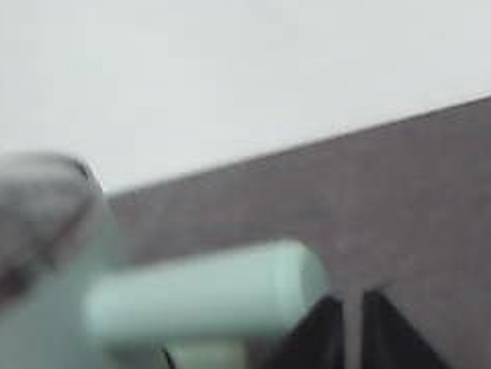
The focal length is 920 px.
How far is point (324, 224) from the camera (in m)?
0.621
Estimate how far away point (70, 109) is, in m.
0.784
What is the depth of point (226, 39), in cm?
75.5
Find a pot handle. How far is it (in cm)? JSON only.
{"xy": [246, 292], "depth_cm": 31.1}
